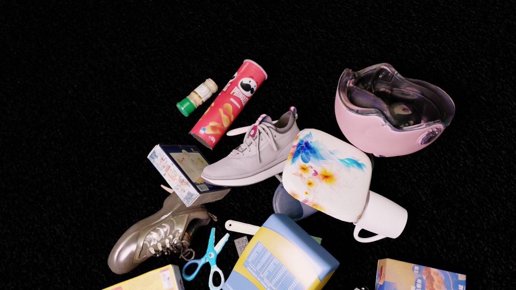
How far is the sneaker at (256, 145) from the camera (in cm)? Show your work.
Edge pixels: (201, 176), (299, 131)
Real size parallel to the image plane ≈ 23.3 cm
Size in the image = √((299 - 201)² + (176 - 131)²) = 108 px
Focal length ≈ 370 px
Depth = focal length × real size / size in the image = 370 × 23.3 / 108 = 79.8 cm
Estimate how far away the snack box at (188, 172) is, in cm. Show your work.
Edge pixels: (163, 144), (211, 202)
Real size parallel to the image plane ≈ 16.6 cm
Size in the image = √((211 - 163)² + (202 - 144)²) = 75 px
Depth = focal length × real size / size in the image = 370 × 16.6 / 75 = 81.9 cm
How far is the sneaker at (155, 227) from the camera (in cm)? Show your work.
Edge pixels: (118, 274), (202, 204)
Real size parallel to the image plane ≈ 23.1 cm
Size in the image = √((202 - 118)² + (274 - 204)²) = 109 px
Depth = focal length × real size / size in the image = 370 × 23.1 / 109 = 78.4 cm
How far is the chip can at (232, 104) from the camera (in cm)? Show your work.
Edge pixels: (259, 64), (200, 142)
Real size parallel to the image plane ≈ 23.8 cm
Size in the image = √((259 - 200)² + (142 - 64)²) = 98 px
Depth = focal length × real size / size in the image = 370 × 23.8 / 98 = 89.9 cm
